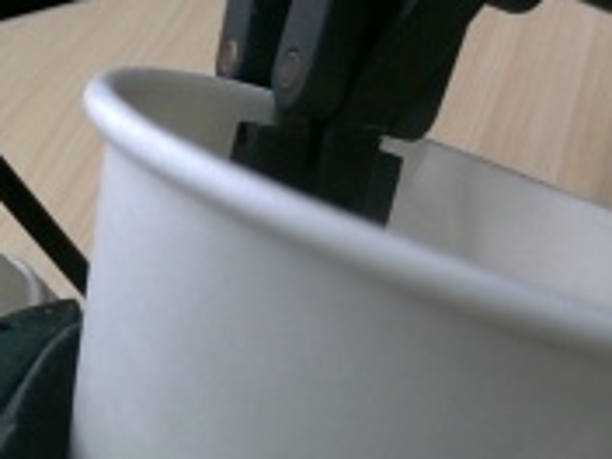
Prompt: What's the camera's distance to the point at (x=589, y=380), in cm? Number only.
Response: 5

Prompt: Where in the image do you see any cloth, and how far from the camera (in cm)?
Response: No cloth visible

